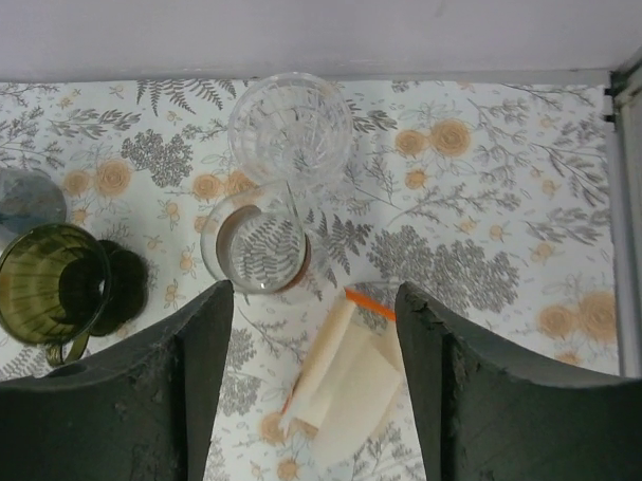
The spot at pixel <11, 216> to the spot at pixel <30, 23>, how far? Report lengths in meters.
0.182 meters.
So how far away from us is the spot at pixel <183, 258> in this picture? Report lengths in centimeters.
42.3 centimeters.
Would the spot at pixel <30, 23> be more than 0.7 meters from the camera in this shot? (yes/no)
No.
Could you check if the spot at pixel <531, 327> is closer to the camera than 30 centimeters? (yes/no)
No.
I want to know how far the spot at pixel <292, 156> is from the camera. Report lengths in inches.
17.0 inches.
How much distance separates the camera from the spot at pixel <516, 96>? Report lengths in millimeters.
422 millimeters.
